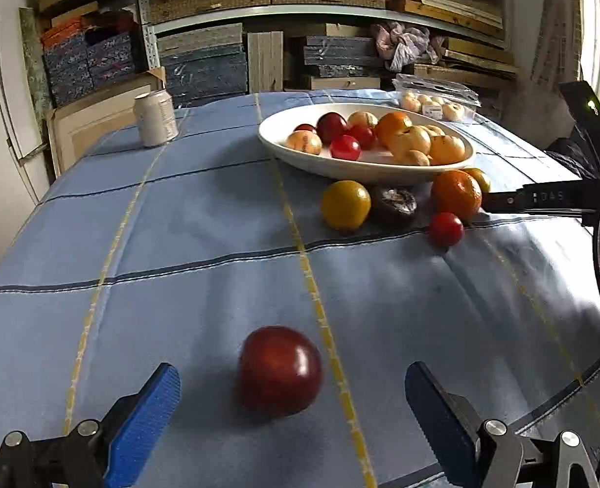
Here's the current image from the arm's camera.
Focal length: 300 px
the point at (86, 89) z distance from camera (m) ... 1.096
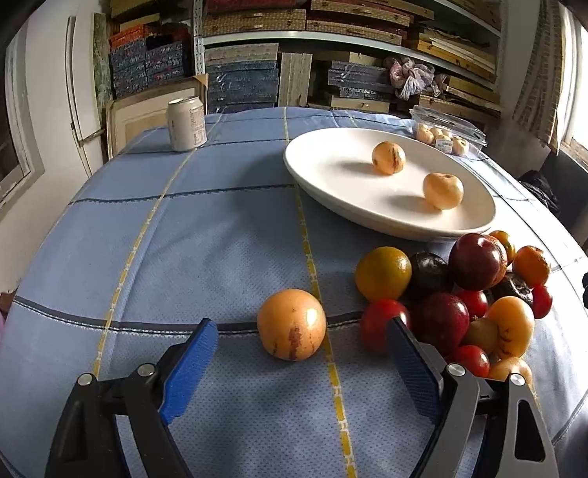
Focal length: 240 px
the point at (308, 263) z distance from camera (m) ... 0.181
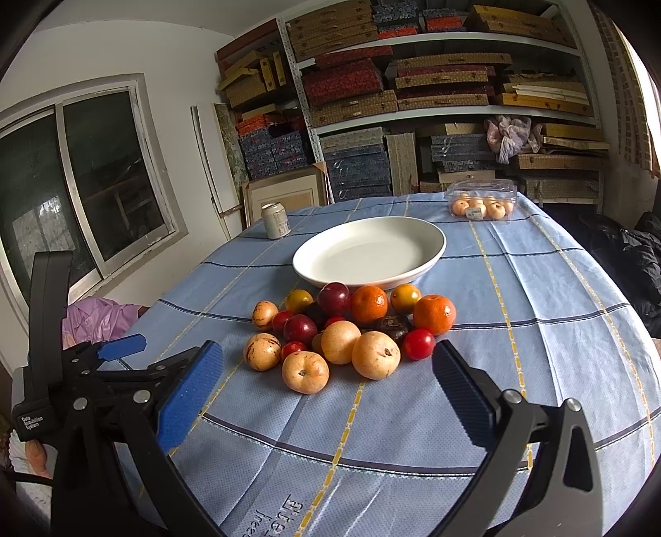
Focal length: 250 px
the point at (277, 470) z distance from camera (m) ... 0.161
